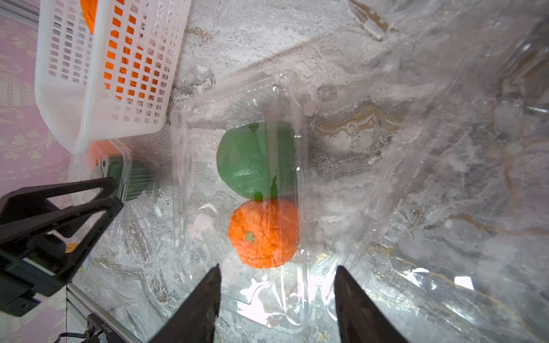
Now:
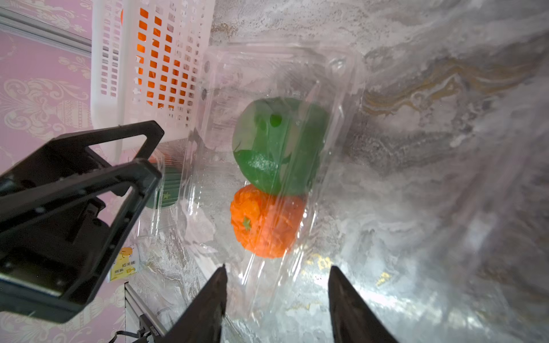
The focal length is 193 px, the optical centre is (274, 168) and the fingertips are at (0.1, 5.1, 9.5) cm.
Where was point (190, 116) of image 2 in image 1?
[159, 112]
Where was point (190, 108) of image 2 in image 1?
[160, 105]
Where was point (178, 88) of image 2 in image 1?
[149, 85]
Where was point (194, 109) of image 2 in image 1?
[163, 105]
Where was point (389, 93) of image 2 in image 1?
[333, 120]
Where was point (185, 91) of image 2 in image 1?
[156, 88]
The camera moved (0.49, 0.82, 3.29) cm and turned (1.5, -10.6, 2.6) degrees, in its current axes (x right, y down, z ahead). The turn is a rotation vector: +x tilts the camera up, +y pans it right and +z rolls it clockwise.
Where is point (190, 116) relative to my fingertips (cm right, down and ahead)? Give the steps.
In image 1: (159, 112)
Lens distortion: small
With the camera's turn undone = (159, 112) rotated by (-1.5, 10.6, -2.6) degrees = (202, 126)
Parallax in x = 202 - 190 = 12 px
Pixels from centre = 202 - 274 = -72 px
Depth = (focal length * move right - pixels from centre * move ahead) / parallax = (193 * 0.49 - (-72) * 3.29) / 12 = (94.57 - (-236.88)) / 12 = 331.45 / 12 = 27.6 cm
Right of the camera ~ -12.1 cm
Down from the camera ~ -7.0 cm
From the fingertips = (right, down, depth) - fingertips = (-12.1, -7.0, 27.6) - (0.1, 5.1, 9.5) = (-12.2, -12.1, 18.1) cm
Between the fingers? no
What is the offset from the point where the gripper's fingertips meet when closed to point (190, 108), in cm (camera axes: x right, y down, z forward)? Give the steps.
In image 1: (160, 105)
Lens distortion: small
With the camera's turn undone = (160, 105) rotated by (-1.5, 10.6, -2.6) degrees = (202, 120)
Parallax in x = 202 - 190 = 12 px
Pixels from centre = 202 - 274 = -72 px
Depth = (focal length * move right - pixels from centre * move ahead) / parallax = (193 * 0.49 - (-72) * 3.29) / 12 = (94.57 - (-236.88)) / 12 = 331.45 / 12 = 27.6 cm
Right of the camera ~ -12.0 cm
Down from the camera ~ -8.0 cm
From the fingertips = (right, down, depth) - fingertips = (-12.0, -8.0, 27.6) - (0.1, 5.1, 9.5) = (-12.1, -13.1, 18.1) cm
Between the fingers? no
